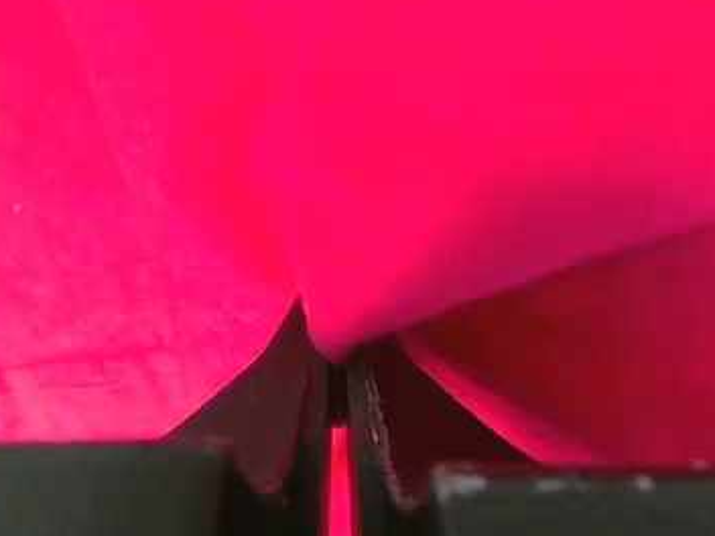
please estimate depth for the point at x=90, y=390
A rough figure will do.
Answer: Approximately 0.21 m.
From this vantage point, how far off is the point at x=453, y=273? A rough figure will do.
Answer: The point at x=453, y=273 sits about 0.13 m away.
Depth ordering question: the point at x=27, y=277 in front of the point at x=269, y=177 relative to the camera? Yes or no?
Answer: no
